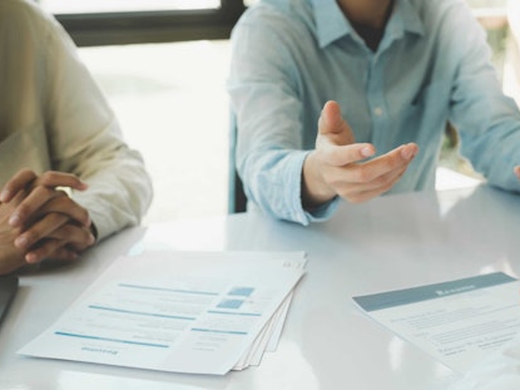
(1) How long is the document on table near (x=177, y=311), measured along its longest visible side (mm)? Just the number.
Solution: 290
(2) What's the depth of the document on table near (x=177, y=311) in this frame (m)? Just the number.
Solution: 1.157
